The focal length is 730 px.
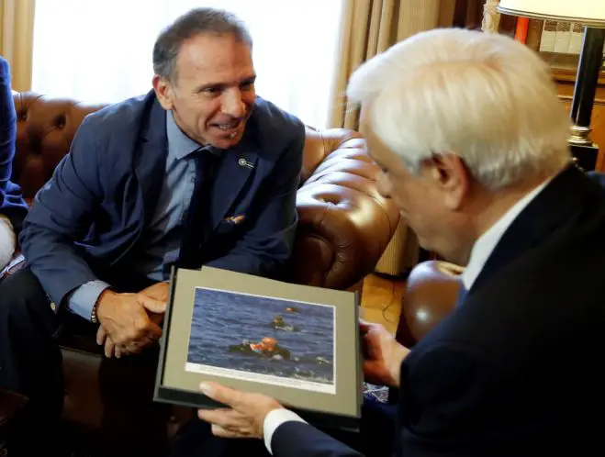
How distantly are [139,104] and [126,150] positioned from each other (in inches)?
5.8

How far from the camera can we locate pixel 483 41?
96cm

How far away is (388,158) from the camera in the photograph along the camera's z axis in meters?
0.98

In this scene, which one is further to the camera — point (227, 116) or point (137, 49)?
point (137, 49)

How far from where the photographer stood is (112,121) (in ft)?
5.33

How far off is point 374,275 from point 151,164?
5.78 ft

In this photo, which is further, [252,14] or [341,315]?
[252,14]

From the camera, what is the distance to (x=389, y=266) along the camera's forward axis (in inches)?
123

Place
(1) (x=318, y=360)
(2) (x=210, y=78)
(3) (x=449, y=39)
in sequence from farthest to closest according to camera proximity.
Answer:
(2) (x=210, y=78), (1) (x=318, y=360), (3) (x=449, y=39)

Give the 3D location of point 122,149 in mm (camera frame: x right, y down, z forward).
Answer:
(-395, -174, 1595)

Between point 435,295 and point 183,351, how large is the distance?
56 centimetres

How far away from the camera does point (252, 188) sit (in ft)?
5.49

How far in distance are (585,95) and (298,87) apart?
1340 millimetres

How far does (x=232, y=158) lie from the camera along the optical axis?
167cm

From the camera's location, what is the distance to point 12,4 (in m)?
3.06

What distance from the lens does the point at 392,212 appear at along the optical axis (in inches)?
73.2

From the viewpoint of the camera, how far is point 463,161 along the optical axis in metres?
0.91

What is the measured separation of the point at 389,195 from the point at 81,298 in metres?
0.80

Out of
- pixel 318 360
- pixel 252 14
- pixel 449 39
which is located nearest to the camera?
pixel 449 39

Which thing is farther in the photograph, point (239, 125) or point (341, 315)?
point (239, 125)

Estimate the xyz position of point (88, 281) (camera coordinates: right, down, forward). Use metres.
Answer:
(-0.46, 0.11, 1.57)

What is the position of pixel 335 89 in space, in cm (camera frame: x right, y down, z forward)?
(13, -55, 288)

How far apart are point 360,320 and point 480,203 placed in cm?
49
